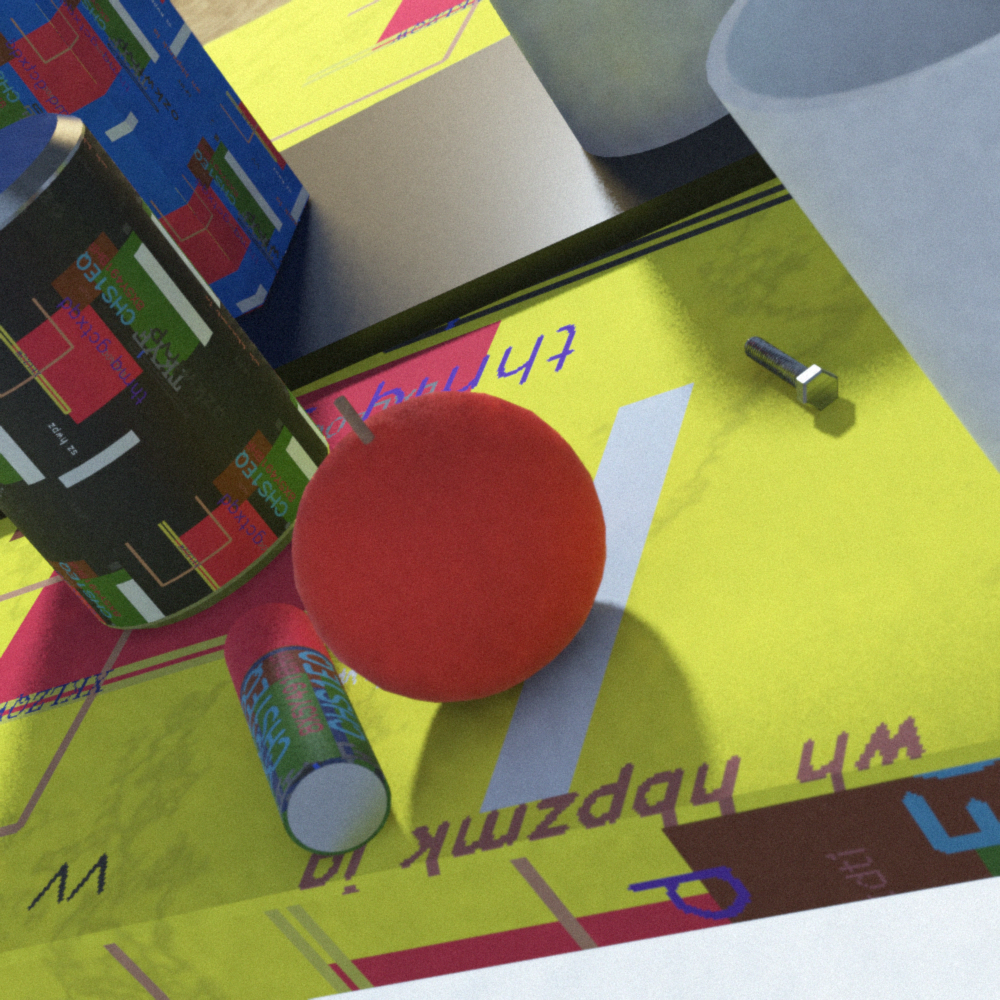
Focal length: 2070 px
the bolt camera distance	41.6 cm
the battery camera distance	39.3 cm
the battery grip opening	2.0 cm
